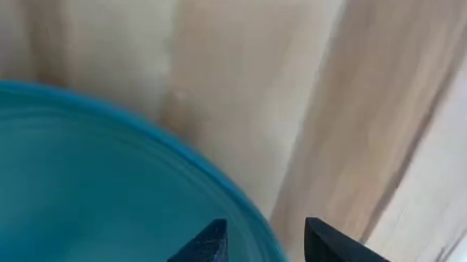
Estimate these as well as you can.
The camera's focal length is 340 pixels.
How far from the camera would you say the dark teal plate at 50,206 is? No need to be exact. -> 16 cm
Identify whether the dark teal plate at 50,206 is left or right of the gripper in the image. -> left
